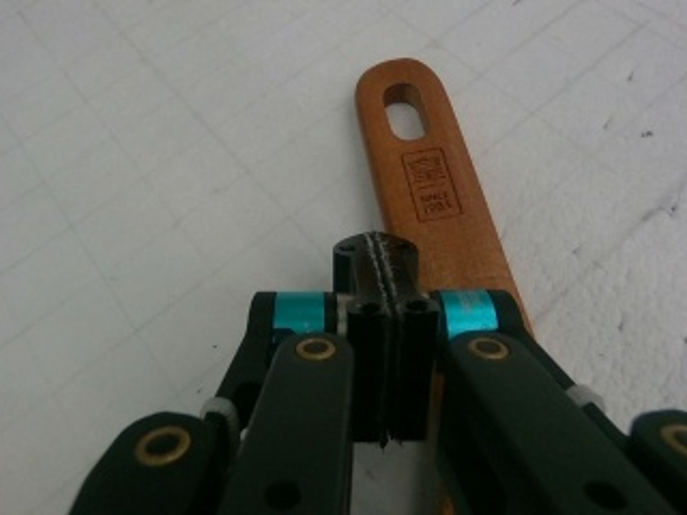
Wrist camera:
Operator: What's the distance to point (563, 114) from the camera position?
Robot: Close to 12.8 centimeters.
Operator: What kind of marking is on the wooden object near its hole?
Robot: A dark rectangular stamp with lettering
Operator: Is point (479, 383) farther from the camera than point (262, 177), or is it the other way around?
Robot: Point (262, 177), I'd say.
Operator: What's the z-distance of the handle at (428, 170) from the camera?
Robot: Maybe 11.6 centimeters.
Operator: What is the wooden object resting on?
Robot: A white surface
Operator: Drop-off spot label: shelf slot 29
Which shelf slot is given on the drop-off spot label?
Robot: Slot 29
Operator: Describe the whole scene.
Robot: A black gripper with shiny blue-green bands reaches in from the bottom of the view, its jaws closed together. Beyond and partly beneath it, a brown wooden piece with a rounded end and an oval hole lies on a white surface with faint lines and small dark specks.
